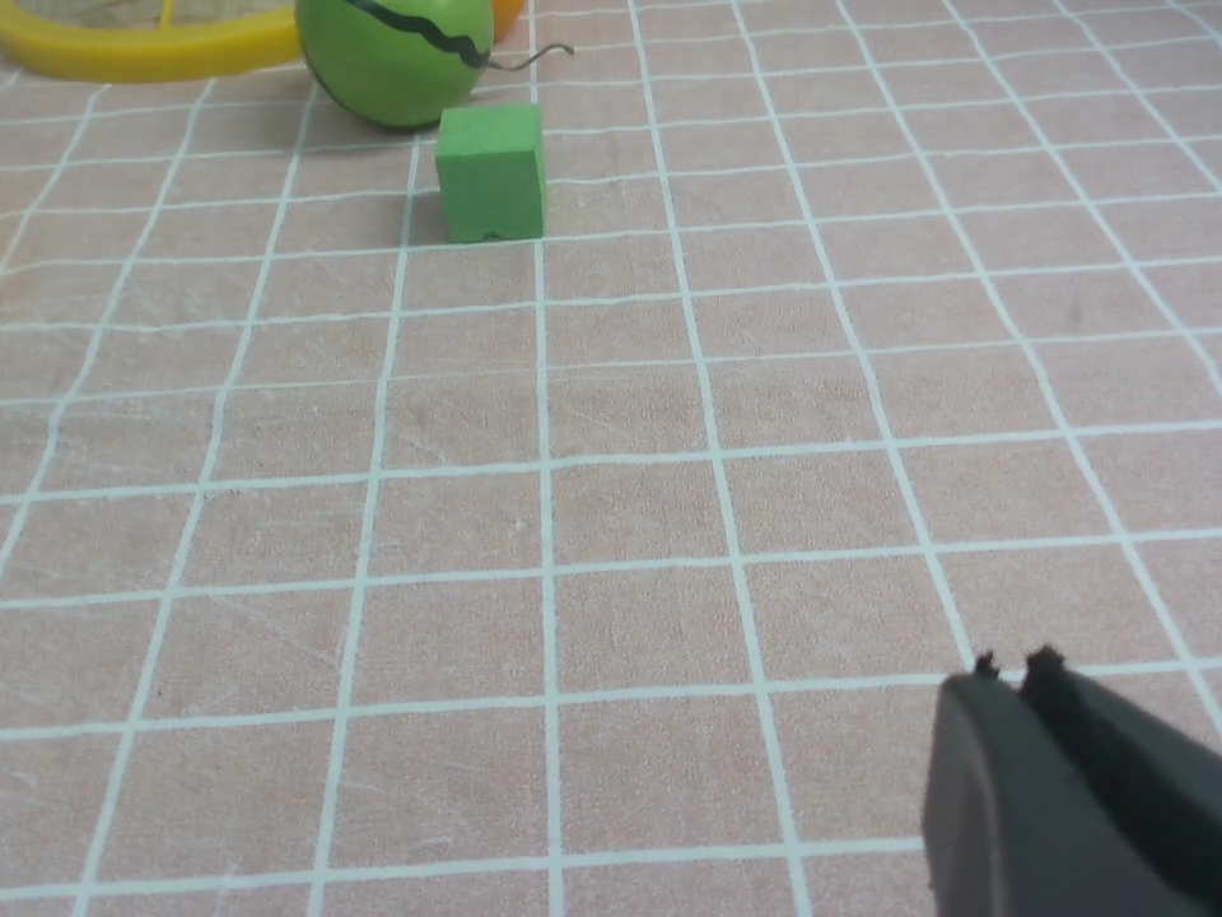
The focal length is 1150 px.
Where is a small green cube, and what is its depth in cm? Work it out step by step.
Position in the image: (489, 172)
Opposite edges: (486, 106), (493, 240)
Apparent size = √((493 - 486)² + (240 - 106)²) = 134 px
Real size ≈ 4.7 cm
Distance from the camera = focal length · real size / apparent size = 1150 · 4.7 / 134 = 40.3 cm
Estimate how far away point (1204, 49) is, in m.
0.50
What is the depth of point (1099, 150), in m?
0.45
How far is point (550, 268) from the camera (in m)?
0.41
